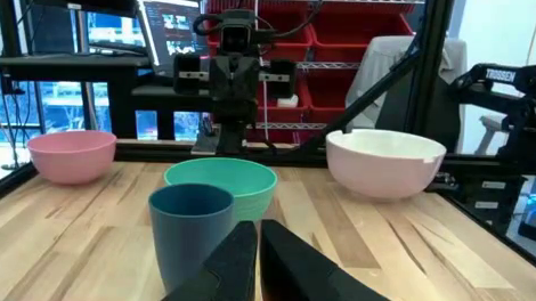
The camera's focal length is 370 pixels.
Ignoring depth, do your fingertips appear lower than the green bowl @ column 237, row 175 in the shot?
Yes
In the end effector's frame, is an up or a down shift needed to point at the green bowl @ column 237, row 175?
Down
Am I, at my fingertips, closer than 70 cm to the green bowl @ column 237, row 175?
Yes
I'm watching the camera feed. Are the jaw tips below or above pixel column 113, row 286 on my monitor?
Above
